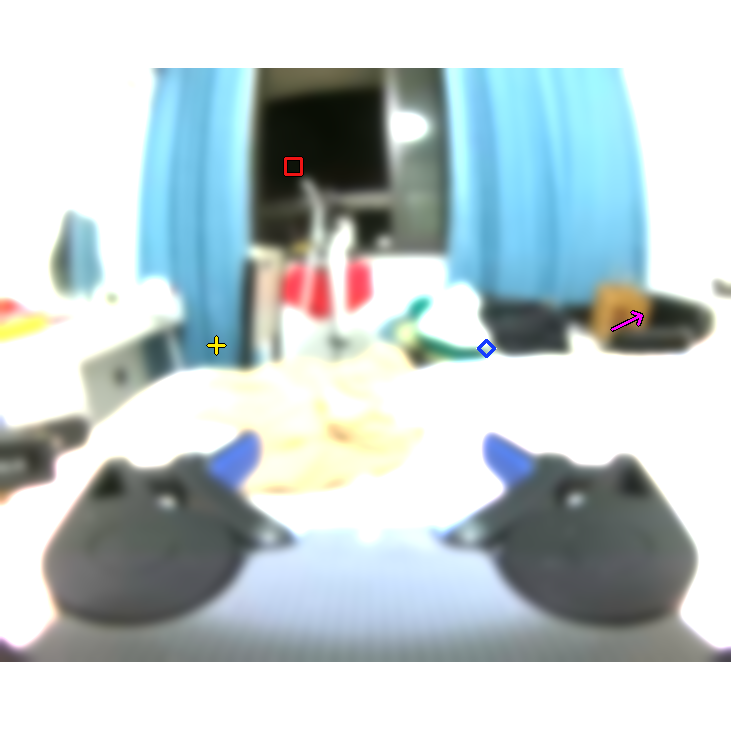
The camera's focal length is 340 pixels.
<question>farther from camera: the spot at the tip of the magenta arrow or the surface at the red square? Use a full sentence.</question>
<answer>Comparing the spot at the tip of the magenta arrow with the surface at the red square, the object at greater depth is the surface at the red square.</answer>
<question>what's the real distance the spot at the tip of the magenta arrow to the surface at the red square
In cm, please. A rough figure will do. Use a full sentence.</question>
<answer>The estimated distance from the surface at the red square to the spot at the tip of the magenta arrow is 215 cm.</answer>
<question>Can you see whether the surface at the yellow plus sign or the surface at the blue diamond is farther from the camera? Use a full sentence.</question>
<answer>In terms of distance to the camera, between the surface at the yellow plus sign and the surface at the blue diamond the larger belongs to the surface at the yellow plus sign.</answer>
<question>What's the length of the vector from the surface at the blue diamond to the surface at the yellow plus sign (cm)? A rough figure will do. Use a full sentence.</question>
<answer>distance from the surface at the blue diamond to the surface at the yellow plus sign is roughly 155 cm</answer>
